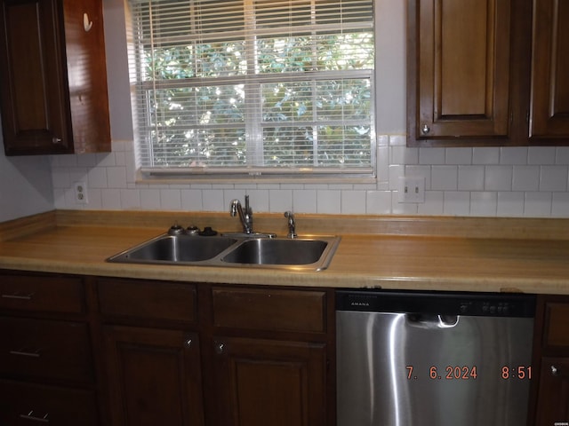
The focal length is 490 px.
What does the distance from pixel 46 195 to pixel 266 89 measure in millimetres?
1313

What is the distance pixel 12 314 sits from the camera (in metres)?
2.06

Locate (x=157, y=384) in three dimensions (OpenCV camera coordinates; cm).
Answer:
(-49, 67, 192)

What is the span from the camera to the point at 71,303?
1964 mm

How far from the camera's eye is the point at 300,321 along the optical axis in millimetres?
1737

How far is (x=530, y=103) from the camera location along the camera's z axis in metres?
1.77

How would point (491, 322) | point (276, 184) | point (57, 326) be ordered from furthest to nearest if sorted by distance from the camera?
1. point (276, 184)
2. point (57, 326)
3. point (491, 322)

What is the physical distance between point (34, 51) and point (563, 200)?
2436 millimetres

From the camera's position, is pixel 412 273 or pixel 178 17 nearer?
pixel 412 273

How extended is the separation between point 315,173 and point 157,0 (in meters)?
1.16

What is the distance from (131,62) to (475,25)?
1.63m

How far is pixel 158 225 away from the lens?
2535mm

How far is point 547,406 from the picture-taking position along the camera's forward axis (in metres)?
1.63

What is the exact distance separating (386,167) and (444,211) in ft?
1.07

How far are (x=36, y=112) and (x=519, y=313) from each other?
2.18 metres

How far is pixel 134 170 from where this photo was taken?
256 centimetres

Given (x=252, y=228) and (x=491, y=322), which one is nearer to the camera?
(x=491, y=322)

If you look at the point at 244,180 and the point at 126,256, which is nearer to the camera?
the point at 126,256

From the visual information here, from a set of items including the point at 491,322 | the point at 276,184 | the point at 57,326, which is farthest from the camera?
the point at 276,184

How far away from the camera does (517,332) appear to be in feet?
5.29

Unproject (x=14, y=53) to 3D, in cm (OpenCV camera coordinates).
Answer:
(-124, -73, 227)

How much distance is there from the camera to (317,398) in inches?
69.5

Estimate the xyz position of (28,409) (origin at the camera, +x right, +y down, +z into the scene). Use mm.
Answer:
(-1109, 851, 2131)
